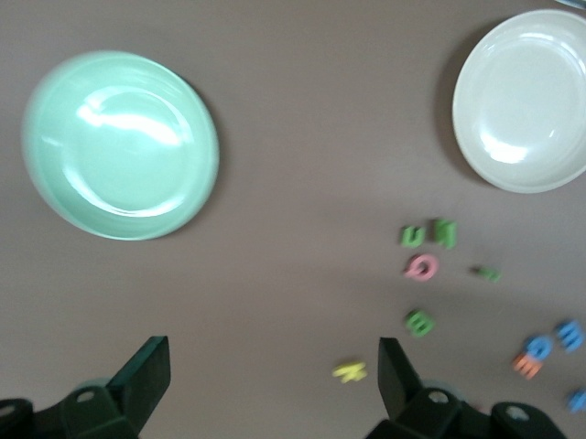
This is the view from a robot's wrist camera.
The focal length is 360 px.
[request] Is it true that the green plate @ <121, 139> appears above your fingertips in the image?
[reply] Yes.
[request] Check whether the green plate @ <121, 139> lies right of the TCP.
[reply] No.
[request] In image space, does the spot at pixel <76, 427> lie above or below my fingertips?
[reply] Below.
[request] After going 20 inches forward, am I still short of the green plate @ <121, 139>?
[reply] No.
